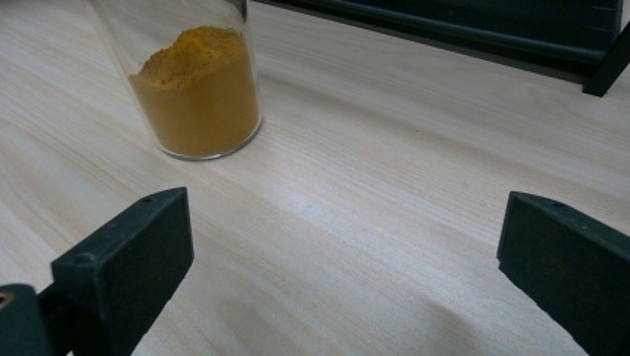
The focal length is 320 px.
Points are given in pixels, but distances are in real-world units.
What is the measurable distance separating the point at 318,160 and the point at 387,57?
16.0 centimetres

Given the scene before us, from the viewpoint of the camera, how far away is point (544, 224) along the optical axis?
0.260ft

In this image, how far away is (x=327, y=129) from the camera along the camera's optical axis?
25.2 centimetres

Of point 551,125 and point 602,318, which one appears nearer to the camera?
point 602,318

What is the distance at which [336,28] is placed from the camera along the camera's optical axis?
37.1 centimetres

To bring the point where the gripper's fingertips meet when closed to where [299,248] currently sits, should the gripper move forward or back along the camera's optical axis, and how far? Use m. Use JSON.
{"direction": "forward", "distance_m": 0.072}

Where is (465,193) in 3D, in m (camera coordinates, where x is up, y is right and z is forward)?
(-0.010, 0.096, 0.206)

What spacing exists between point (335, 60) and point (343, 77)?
3.4 cm

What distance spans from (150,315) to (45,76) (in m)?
0.37

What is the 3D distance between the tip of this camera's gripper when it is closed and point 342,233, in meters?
0.08

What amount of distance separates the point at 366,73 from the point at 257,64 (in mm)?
108

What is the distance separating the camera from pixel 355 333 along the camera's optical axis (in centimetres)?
15.2

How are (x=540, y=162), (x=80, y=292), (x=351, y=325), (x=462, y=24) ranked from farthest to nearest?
(x=462, y=24) → (x=540, y=162) → (x=351, y=325) → (x=80, y=292)

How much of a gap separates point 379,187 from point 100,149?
0.21 m

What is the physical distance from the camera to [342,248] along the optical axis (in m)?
0.18

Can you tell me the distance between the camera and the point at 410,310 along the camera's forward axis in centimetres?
15.8

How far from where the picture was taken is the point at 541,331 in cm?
14.9

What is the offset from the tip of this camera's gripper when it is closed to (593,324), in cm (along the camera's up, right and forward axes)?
(-2.5, 5.1, -4.3)

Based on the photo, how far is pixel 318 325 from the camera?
0.15 meters

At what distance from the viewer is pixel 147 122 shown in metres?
0.22

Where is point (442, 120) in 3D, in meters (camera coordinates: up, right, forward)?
(0.045, 0.101, 0.254)

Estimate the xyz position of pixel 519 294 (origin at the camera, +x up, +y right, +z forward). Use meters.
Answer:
(-0.059, 0.103, 0.161)

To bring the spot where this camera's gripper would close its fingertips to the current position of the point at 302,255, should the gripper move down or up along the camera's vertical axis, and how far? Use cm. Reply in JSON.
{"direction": "down", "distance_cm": 3.7}

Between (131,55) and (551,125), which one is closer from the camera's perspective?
(131,55)

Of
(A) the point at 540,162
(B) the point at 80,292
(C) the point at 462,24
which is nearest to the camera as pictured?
(B) the point at 80,292

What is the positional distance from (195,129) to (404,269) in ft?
0.51

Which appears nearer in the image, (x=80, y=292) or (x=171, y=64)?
(x=80, y=292)
